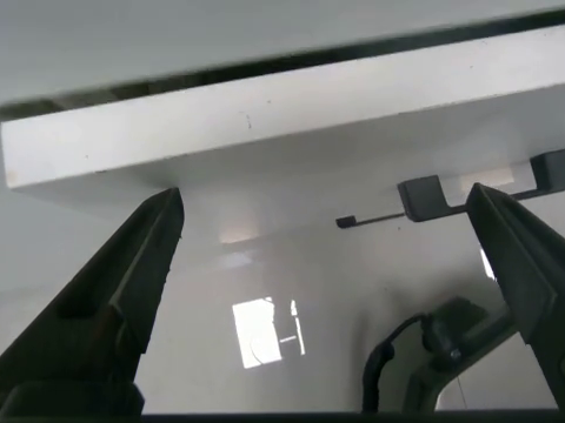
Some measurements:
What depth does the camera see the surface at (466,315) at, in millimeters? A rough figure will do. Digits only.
482
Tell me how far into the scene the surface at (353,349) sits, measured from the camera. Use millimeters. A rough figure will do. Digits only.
612
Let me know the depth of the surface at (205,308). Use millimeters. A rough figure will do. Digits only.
620
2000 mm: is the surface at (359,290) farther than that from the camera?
Nope.
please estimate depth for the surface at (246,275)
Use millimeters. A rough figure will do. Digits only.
629
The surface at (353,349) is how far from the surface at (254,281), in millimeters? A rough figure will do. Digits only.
194
